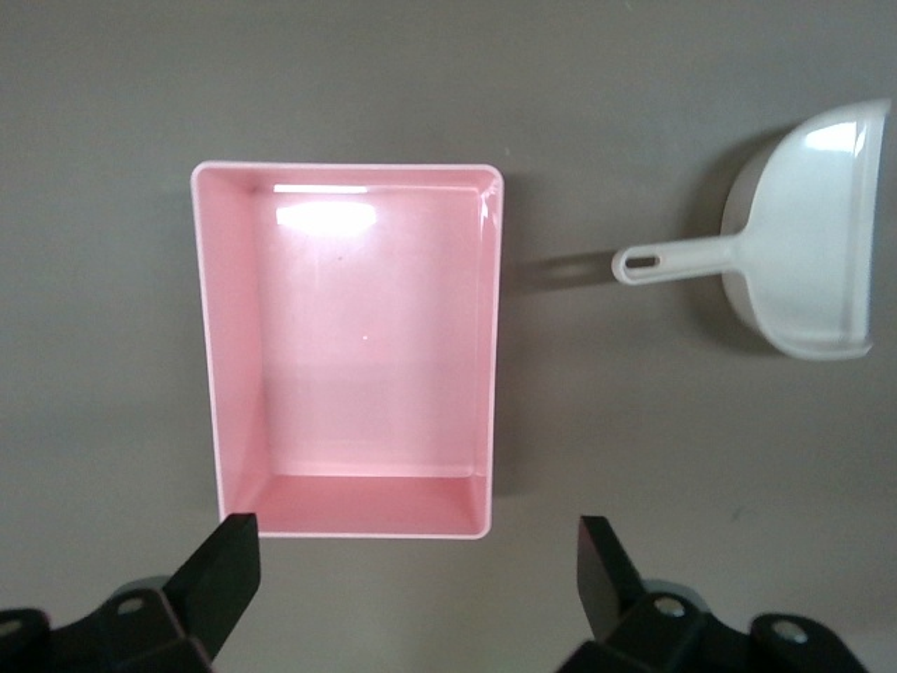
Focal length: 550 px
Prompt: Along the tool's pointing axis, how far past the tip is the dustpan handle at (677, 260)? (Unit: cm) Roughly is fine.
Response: The dustpan handle at (677, 260): 31 cm.

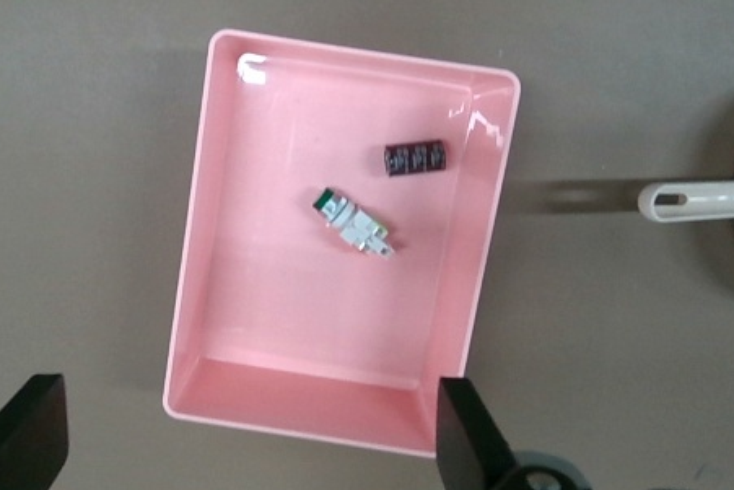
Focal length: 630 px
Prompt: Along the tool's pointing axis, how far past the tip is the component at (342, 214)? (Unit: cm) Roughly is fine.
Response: The component at (342, 214): 41 cm.

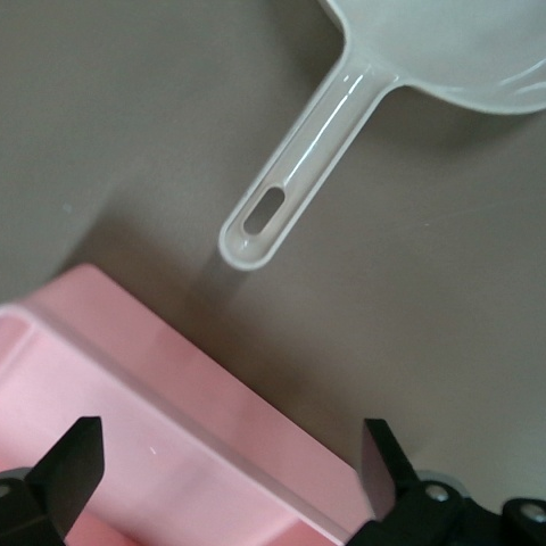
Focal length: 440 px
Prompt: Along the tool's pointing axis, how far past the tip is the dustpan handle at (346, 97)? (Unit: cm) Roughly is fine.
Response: The dustpan handle at (346, 97): 7 cm.

